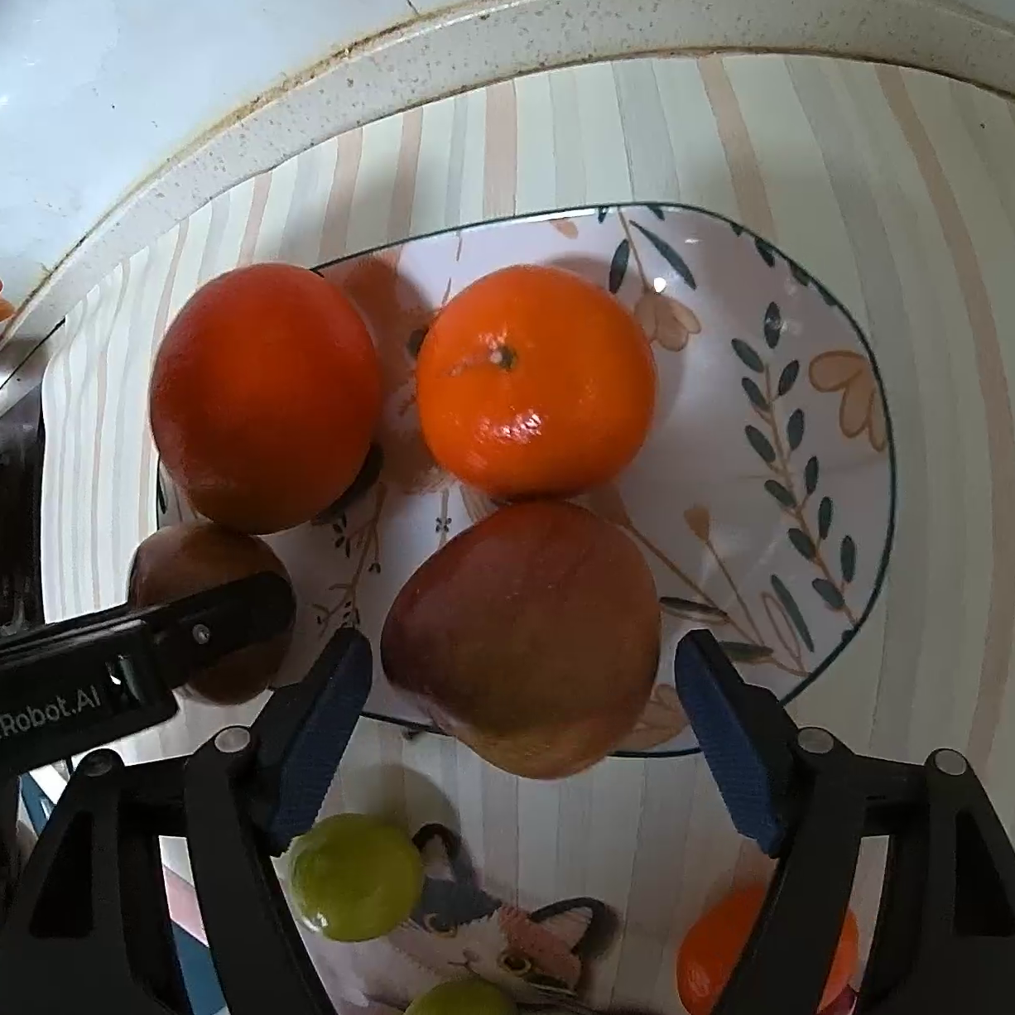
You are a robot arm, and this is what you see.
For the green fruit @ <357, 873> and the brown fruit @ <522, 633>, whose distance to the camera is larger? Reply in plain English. Comparing how far the green fruit @ <357, 873> and the brown fruit @ <522, 633> are from the camera, the farther is the green fruit.
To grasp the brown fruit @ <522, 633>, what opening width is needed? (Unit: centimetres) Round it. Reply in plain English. The width across the brown fruit @ <522, 633> works out to 5 centimeters.
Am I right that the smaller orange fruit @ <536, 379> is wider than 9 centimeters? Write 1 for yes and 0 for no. 0
